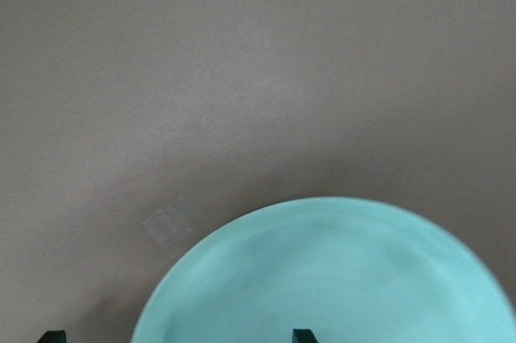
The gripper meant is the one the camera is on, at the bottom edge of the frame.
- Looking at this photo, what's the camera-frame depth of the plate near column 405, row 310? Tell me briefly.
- Estimated at 18.5 cm.
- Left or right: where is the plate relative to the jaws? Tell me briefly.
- Right, judging by the image.
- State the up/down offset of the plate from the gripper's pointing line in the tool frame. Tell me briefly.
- About 0.3 cm up.
